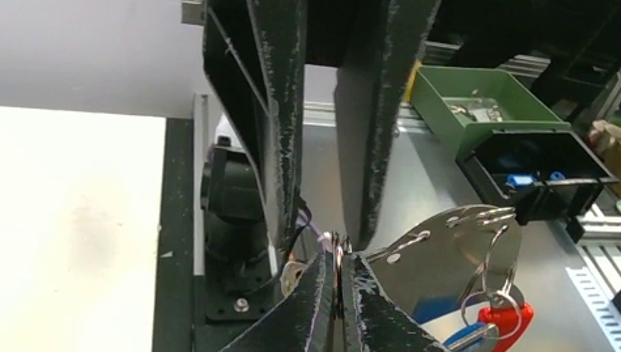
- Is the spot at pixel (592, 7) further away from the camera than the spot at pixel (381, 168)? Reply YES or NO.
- YES
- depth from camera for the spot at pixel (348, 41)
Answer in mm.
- 181 millimeters
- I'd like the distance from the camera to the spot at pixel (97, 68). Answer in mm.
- 788 millimeters
